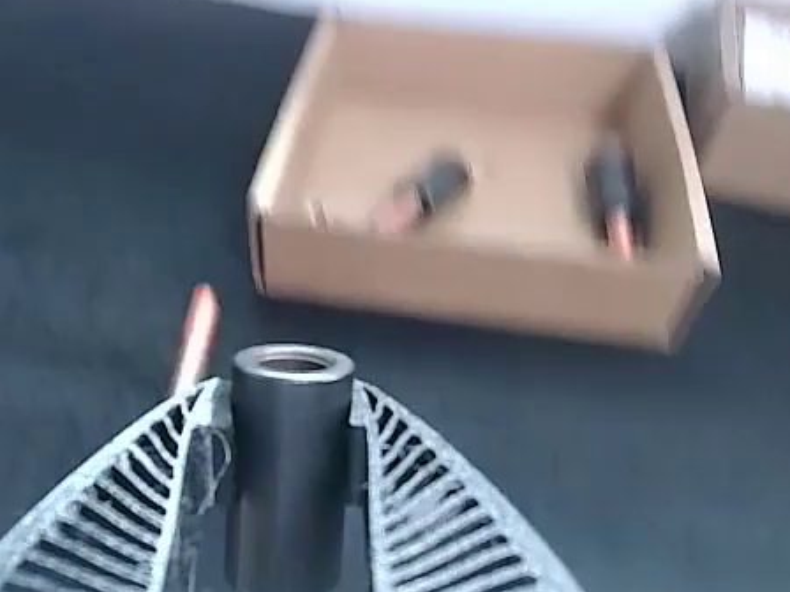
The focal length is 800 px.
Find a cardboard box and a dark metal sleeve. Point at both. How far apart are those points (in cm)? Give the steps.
Cardboard box: at (514, 258), depth ≈ 26.4 cm
Dark metal sleeve: at (291, 390), depth ≈ 12.1 cm
Difference in the image plane ≈ 7.5 cm
Depth difference = 26.4 - 12.1 = 14.3 cm
Distance = √(difference in the image plane² + depth difference²) = √(7.5² + 14.3²) = 16.1 cm
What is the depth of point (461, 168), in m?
0.335
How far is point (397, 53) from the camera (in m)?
0.382
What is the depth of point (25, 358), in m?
0.292
